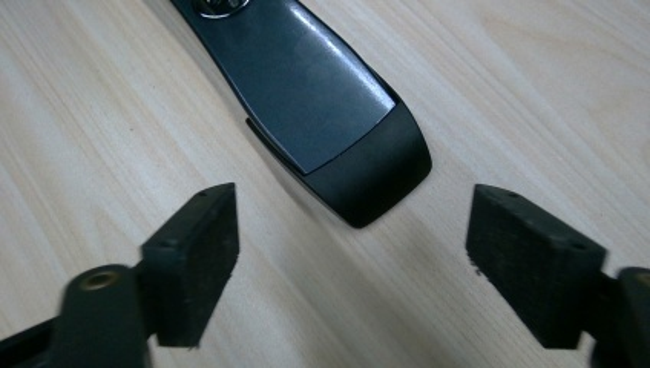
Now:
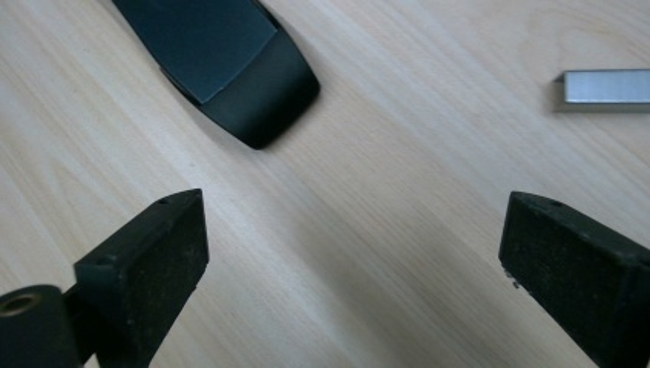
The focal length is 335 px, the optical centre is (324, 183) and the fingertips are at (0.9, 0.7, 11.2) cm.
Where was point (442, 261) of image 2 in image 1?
out of view
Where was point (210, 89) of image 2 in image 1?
[316, 159]
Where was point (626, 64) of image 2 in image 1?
out of view
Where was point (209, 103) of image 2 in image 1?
[313, 173]
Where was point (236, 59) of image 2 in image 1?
[348, 127]
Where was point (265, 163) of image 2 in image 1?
[360, 241]
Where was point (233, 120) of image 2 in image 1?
[334, 192]
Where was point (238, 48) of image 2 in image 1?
[350, 116]
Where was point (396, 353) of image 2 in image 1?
out of view
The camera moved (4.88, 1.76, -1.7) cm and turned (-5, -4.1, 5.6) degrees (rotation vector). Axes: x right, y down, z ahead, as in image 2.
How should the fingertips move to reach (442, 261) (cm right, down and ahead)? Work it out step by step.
In image 1: out of view, so can't triangulate
Depth ≈ 12.6 cm
Right of the camera = (x − centre x) × depth ÷ focal length = (442 − 324) × 12.6 ÷ 335 = 4.4 cm
Down from the camera = (y − centre y) × depth ÷ focal length = (261 − 183) × 12.6 ÷ 335 = 2.9 cm
Offset = (right, down, depth) − fingertips = (4.4, 2.9, 12.6) − (0.9, 0.7, 11.2) = (3.5, 2.2, 1.4) cm
Would closing now pinch that exact spot? no
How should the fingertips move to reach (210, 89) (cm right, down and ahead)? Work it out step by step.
In image 1: (316, 159)
Lens distortion: small
With the camera's turn undone = (316, 159) rotated by (5, 4.1, -5.6) degrees = (336, 129)
Disparity in x = 336 − 210 = 126 px
Pixels from centre = 336 − 324 = 12 px
Depth = (focal length × move right − pixels from centre × move ahead) ÷ disparity = (335 × 4.88 − 12 × (-1.7)) ÷ 126 = (1634.8 − (-20.4)) ÷ 126 = 1655.2 ÷ 126 = 13.1 cm
Right of the camera = (x − centre x) × depth ÷ focal length = (210 − 324) × 13.1 ÷ 335 = -4.5 cm
Down from the camera = (y − centre y) × depth ÷ focal length = (89 − 183) × 13.1 ÷ 335 = -3.7 cm
Offset = (right, down, depth) − fingertips = (-4.5, -3.7, 13.1) − (0.9, 0.7, 11.2) = (-5.4, -4.4, 1.9) cm
Would closing now pinch that exact spot? no
